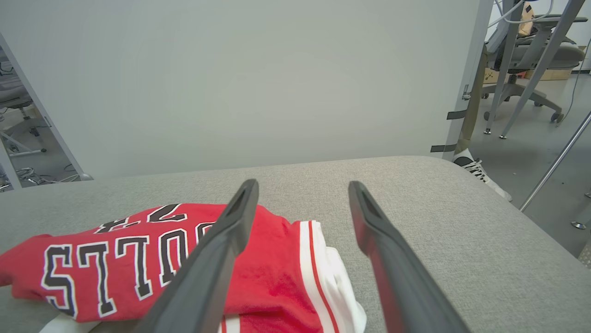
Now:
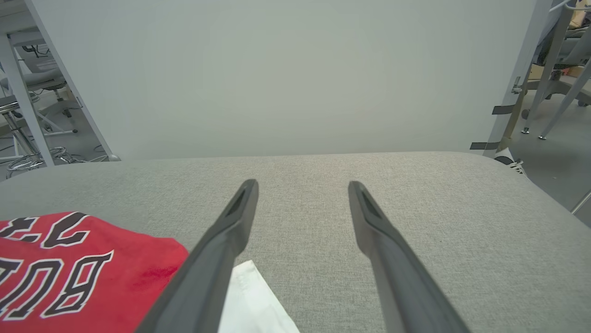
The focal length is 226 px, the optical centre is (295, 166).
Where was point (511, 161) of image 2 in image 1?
[471, 160]
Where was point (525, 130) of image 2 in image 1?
[487, 131]
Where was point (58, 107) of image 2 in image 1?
[25, 125]
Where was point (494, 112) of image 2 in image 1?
[448, 117]
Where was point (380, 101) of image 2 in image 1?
[346, 111]
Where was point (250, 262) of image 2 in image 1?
hidden
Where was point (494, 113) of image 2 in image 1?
[449, 118]
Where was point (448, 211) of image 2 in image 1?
[401, 210]
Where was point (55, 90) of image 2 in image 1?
[21, 109]
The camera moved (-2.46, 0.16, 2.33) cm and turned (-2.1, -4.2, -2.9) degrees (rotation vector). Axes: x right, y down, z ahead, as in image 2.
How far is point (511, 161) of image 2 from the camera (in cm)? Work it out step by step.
Match in image 1: (471, 160)
Lens distortion: too large to triangulate
Estimated depth: about 69.6 cm
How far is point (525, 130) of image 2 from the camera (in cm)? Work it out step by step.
Match in image 1: (487, 131)
Lens distortion: too large to triangulate
Estimated depth: about 125.2 cm
